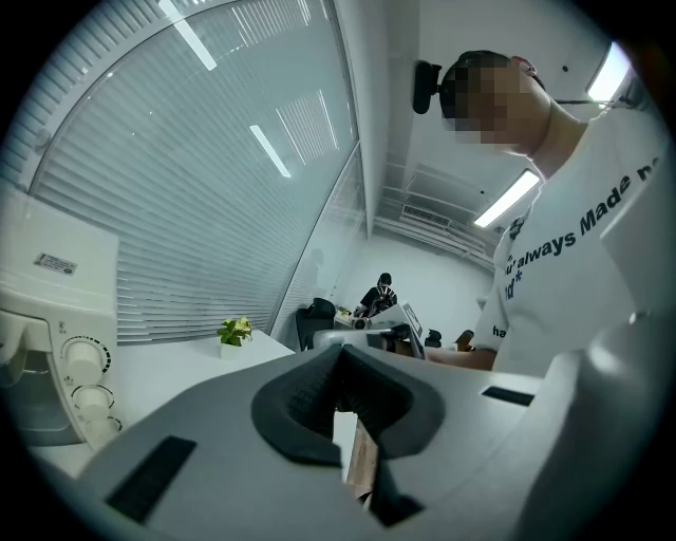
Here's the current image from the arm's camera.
**Please compute the straight-line distance between pixel 350,248 and pixel 451,156. (Unit: m)**
2.27

**Is distance camera to pixel 435,226 smaller than 1.7m?**
No

**Which one is closer to the lens, pixel 465,259 or pixel 451,156, in this image?**
pixel 451,156

**please estimate depth for pixel 421,164
(Unit: m)**
2.34

**What's the camera's distance to pixel 340,268 in m?**
2.20

**Guess how far pixel 350,248 is from the lens. (Unit: m)**
2.35

**Tell me the distance between the camera and pixel 440,330. (Unit: m)**
2.98

